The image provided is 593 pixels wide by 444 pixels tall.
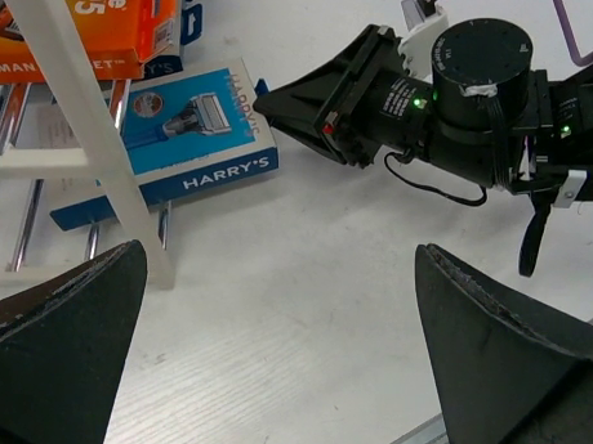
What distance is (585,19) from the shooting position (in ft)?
2.033

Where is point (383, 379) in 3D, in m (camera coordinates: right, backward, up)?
(0.069, -0.409, -0.125)

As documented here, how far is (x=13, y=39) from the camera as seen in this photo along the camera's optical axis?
270mm

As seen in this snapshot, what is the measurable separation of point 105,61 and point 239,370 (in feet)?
0.827

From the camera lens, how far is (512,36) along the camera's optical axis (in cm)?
28.2

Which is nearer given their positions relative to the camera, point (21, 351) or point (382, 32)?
point (21, 351)

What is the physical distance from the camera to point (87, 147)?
0.831 feet

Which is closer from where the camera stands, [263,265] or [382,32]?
[382,32]

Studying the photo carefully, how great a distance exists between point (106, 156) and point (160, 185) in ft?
0.559

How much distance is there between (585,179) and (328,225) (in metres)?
0.221

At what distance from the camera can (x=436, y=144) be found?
348mm

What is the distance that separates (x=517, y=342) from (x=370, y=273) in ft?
1.215

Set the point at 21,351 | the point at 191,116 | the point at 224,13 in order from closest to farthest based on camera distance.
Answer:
the point at 21,351 < the point at 191,116 < the point at 224,13

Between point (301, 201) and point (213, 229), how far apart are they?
86 millimetres

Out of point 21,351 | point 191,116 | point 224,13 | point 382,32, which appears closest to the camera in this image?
point 21,351

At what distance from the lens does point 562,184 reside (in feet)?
1.034

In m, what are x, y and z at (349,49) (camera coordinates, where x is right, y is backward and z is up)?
(0.043, -0.395, 0.137)

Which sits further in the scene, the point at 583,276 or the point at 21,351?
the point at 583,276

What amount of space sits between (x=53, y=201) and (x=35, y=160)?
0.161 meters

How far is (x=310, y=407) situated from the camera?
0.397 meters

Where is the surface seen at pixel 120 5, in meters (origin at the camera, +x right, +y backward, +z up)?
(-0.102, -0.287, 0.126)

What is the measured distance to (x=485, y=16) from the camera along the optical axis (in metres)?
0.612

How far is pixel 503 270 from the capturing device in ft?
1.498
